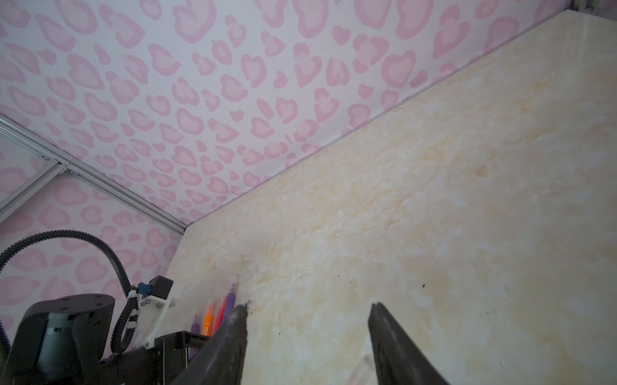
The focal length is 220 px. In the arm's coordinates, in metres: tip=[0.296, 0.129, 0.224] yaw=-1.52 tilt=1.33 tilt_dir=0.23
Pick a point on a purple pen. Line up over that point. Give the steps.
Purple pen: at (234, 285)
Going straight down, the gripper lands at: (430, 379)
Offset right in the image ≈ -0.340 m
Offset up in the image ≈ 0.180 m
Image right, in the arm's axes = (cos(yaw), sin(yaw)) = (cos(-1.52), sin(-1.52)) = (0.051, -0.999)
Image up, in the arm's axes = (-sin(yaw), cos(yaw)) = (0.999, 0.051)
Move = offset right * image right + offset up * image up = -0.340 * (0.051, -0.999) + 0.180 * (0.999, 0.051) = (0.162, 0.349) m
New position = tip + move = (0.296, 0.129) + (0.162, 0.349) = (0.458, 0.478) m
Distance to move = sqrt(0.162^2 + 0.349^2) = 0.385 m
Lined up already (within 0.02 m)? 0.385 >= 0.02, so no
